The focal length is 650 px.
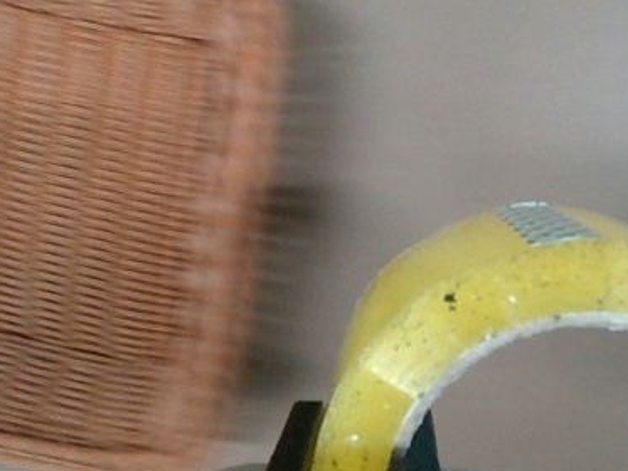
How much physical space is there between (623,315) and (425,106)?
225 millimetres

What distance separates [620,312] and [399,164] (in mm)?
223

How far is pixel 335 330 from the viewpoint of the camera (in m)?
0.352

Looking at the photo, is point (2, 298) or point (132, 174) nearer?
point (132, 174)

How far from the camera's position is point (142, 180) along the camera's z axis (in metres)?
0.350

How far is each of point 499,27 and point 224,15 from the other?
0.133m

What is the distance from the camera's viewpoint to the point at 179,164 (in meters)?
0.346

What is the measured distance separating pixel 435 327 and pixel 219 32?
0.764 feet

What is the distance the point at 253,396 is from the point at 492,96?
20.4 centimetres

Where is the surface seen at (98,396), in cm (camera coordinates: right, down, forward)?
(-10.8, 8.2, 35.1)

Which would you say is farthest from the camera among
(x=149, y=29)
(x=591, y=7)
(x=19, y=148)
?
(x=19, y=148)

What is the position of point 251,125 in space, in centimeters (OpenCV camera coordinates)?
(-2.5, -4.6, 27.6)

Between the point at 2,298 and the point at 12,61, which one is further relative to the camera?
the point at 2,298

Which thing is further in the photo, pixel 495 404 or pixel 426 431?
pixel 495 404

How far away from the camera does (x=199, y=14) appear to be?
0.307 meters

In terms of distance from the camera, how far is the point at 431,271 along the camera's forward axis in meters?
0.131

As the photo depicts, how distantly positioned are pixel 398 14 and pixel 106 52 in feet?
0.485

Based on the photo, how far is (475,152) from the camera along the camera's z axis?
0.326 m

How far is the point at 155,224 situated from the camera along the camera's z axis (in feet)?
1.159

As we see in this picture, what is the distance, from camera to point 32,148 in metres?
0.357

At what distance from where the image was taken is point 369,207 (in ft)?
1.109

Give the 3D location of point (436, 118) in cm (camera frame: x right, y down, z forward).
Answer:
(6.3, -6.0, 32.6)

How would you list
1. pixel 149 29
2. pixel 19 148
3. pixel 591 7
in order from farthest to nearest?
pixel 19 148 > pixel 149 29 > pixel 591 7
